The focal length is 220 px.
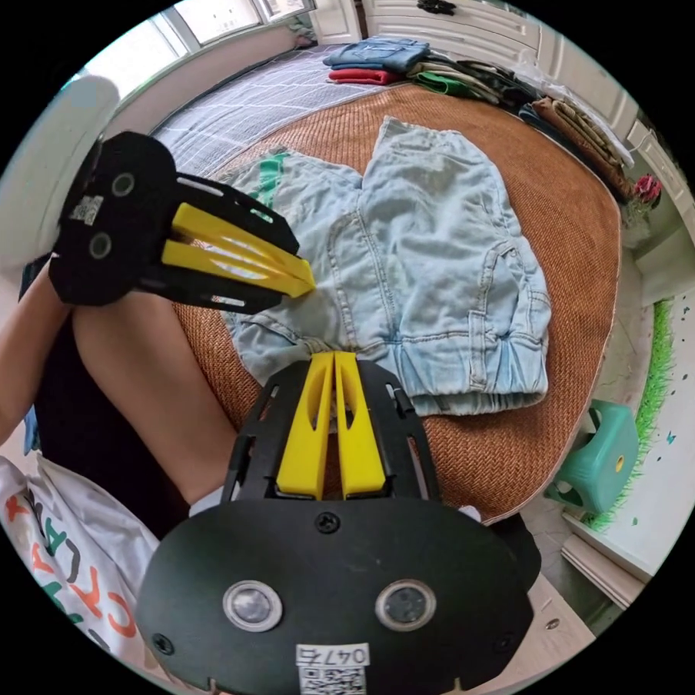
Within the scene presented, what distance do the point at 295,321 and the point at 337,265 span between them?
2.58 inches

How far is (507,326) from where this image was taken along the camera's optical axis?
0.506 feet

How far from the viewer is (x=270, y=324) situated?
7.48 inches

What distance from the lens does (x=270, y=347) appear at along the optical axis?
184 mm

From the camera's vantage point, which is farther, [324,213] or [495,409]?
[324,213]

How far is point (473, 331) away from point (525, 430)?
113mm

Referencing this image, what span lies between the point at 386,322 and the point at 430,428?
96 mm

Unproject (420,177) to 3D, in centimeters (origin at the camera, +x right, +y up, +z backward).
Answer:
(8.7, 20.4, -20.5)

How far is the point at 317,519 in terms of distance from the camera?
0.043 metres

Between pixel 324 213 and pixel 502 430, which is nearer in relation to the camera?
pixel 502 430

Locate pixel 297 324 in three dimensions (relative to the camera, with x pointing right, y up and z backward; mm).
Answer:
(-44, 21, -189)

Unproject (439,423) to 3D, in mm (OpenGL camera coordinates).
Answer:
(78, -63, -165)

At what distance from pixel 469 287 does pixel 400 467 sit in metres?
0.157

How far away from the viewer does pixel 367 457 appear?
66mm

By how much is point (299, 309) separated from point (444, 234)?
0.514 ft

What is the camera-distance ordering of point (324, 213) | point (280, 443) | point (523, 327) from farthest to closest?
point (324, 213) > point (523, 327) > point (280, 443)

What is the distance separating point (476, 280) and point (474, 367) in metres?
0.074

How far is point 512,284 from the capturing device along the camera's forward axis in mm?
159

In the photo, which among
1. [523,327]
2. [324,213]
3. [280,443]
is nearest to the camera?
[280,443]

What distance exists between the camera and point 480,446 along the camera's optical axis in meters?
0.154

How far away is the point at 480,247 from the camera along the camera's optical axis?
0.569ft

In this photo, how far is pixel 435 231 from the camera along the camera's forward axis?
18.7cm
